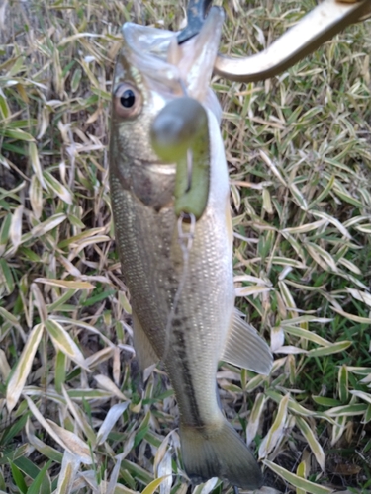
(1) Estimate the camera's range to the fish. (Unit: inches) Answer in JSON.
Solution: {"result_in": 10.9}
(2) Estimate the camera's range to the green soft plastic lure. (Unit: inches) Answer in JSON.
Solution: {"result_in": 9.6}
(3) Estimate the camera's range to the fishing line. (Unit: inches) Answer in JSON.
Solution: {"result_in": 11.3}
